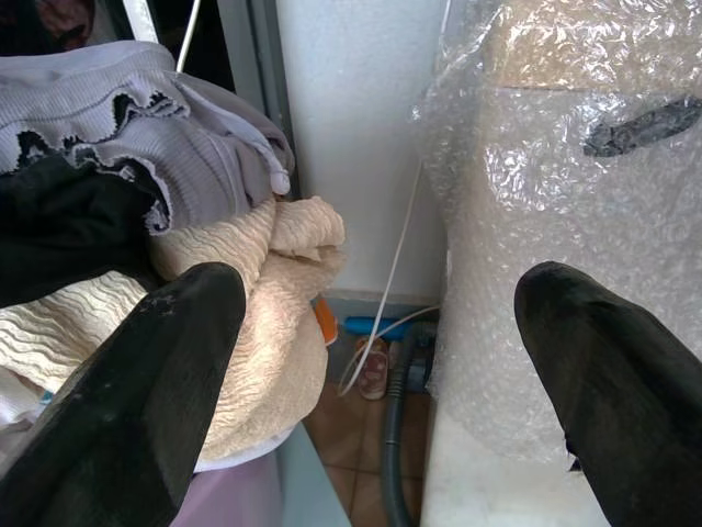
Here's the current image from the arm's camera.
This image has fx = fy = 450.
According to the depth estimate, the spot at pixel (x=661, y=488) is six centimetres from the camera.
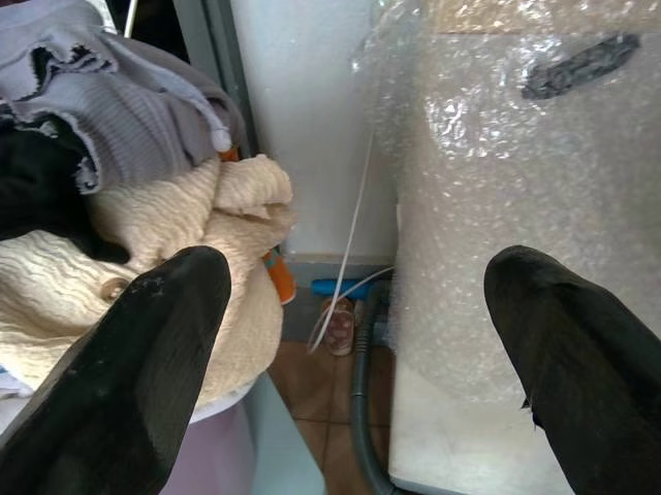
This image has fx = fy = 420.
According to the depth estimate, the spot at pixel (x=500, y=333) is ten centimetres from the camera.
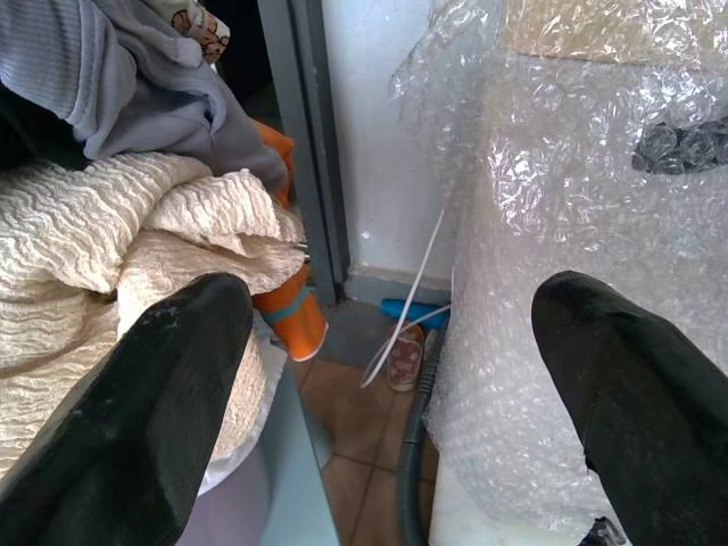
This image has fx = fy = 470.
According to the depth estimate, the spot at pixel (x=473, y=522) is forty-six centimetres from the camera.
